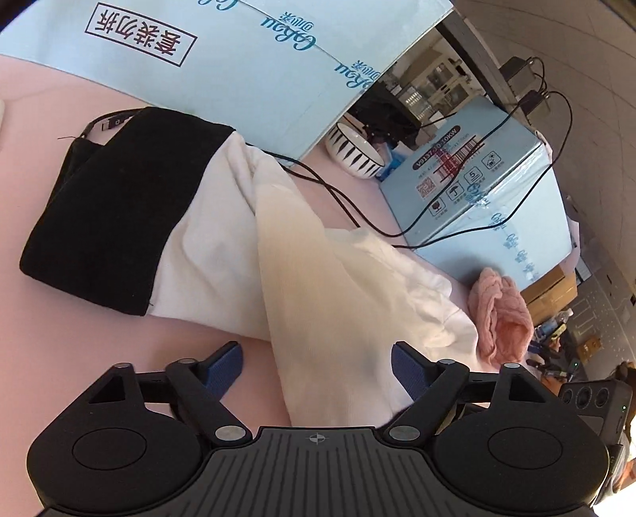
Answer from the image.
Query: Based on this photo, what's the distance between the spot at pixel (243, 399) and the spot at pixel (531, 81)? (in mm) Roughly is fine. Answer in a sentence.
Result: The vector from the spot at pixel (243, 399) to the spot at pixel (531, 81) has a length of 569 millimetres.
Query: Which is nearer in depth, the spot at pixel (89, 297) or the spot at pixel (243, 399)? Answer in a sentence.
Result: In the comparison between the spot at pixel (89, 297) and the spot at pixel (243, 399), the closer to the camera is the spot at pixel (89, 297).
Query: As seen in the photo, which lies farther from the camera: the spot at pixel (531, 81) or the spot at pixel (157, 79)? Answer in a sentence.
Result: Ranking the spot at pixel (531, 81) and the spot at pixel (157, 79) by depth, the farther comes out as the spot at pixel (531, 81).
Query: From where the camera sits, does the spot at pixel (154, 100) lie nearer than the spot at pixel (366, 183)? Return a boolean.
Result: true
Query: What's the camera depth reading for the spot at pixel (264, 109)? (in mm) Roughly is fine. Answer in a sentence.
Result: In this image, the depth of the spot at pixel (264, 109) is roughly 266 millimetres.
Query: I want to know how far the spot at pixel (89, 297) is from the spot at pixel (264, 109). (in mm) Roughly is fine. Answer in a sentence.
Result: The estimated distance from the spot at pixel (264, 109) to the spot at pixel (89, 297) is 244 millimetres.
